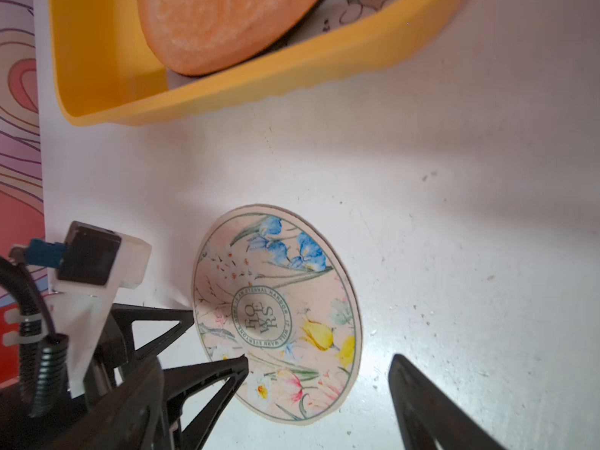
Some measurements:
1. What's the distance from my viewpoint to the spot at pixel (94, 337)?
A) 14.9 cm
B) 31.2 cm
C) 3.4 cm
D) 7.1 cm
A
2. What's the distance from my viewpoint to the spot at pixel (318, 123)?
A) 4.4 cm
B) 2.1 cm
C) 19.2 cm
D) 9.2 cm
C
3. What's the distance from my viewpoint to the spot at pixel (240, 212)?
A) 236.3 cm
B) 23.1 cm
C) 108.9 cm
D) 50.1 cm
B
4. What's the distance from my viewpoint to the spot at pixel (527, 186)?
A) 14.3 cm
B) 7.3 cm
A
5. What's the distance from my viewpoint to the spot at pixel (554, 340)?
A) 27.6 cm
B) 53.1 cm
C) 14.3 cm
C
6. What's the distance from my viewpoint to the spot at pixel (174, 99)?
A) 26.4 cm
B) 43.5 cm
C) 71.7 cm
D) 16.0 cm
D
